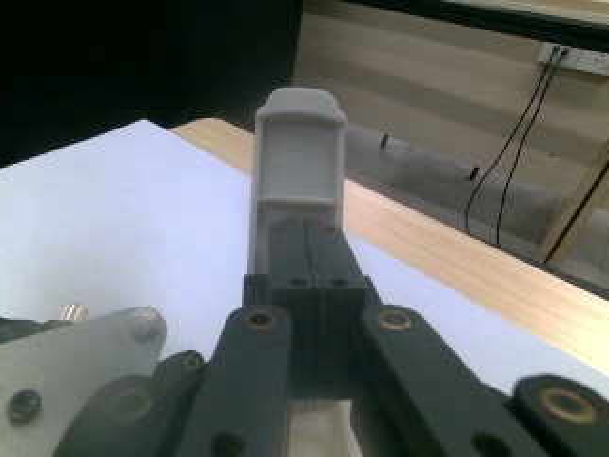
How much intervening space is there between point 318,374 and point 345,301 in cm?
1.5

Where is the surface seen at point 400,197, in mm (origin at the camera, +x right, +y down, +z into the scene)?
(366, -121, 1642)

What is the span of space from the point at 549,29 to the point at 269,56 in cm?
65.3

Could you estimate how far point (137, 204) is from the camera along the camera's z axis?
13.85 inches

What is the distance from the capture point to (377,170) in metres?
1.781

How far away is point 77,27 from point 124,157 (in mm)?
419

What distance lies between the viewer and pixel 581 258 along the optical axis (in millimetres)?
1498

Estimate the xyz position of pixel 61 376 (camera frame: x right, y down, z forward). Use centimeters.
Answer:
(-3.3, 2.0, 5.3)

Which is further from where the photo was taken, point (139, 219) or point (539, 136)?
point (539, 136)

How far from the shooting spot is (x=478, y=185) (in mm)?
1627

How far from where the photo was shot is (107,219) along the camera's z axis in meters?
0.331

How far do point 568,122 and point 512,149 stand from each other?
0.148 metres

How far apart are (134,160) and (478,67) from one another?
1.147 meters

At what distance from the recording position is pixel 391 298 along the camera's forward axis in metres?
0.298

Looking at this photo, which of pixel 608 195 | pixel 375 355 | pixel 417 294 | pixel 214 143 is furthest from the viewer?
pixel 608 195

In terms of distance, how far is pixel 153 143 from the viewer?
43.9cm

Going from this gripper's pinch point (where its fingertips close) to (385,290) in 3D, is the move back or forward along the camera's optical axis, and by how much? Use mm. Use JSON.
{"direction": "forward", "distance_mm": 191}

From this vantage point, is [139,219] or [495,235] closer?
[139,219]

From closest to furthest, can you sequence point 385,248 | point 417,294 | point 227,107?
point 417,294, point 385,248, point 227,107

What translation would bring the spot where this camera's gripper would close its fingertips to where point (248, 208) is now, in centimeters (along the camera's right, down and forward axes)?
(-4.8, -2.4, 25.2)

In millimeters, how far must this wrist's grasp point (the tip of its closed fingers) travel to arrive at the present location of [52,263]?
252

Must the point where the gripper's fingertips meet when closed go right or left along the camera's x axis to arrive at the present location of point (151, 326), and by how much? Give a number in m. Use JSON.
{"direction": "left", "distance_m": 0.022}

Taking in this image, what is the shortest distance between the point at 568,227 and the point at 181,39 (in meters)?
1.231

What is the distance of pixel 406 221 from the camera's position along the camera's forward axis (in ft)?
1.341

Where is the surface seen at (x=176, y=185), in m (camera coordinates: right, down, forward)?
(-0.121, -0.040, 0.380)

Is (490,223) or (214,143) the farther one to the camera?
(490,223)

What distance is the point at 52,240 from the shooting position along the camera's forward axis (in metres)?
0.304
